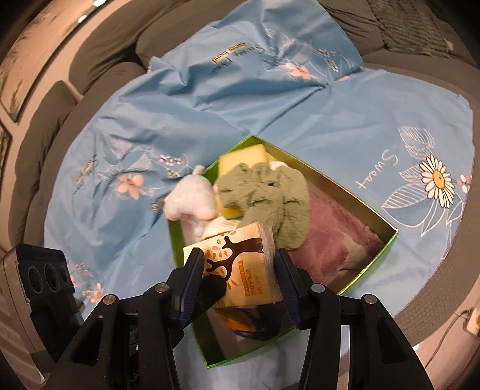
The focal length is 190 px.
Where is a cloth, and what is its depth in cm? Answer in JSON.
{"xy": [270, 198], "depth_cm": 15.6}
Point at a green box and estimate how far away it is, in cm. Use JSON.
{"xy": [214, 354], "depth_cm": 13.8}
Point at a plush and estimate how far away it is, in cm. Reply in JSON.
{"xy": [192, 198], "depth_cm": 25.0}
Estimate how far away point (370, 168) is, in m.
0.21
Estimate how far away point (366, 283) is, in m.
0.15
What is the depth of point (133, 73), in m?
0.43
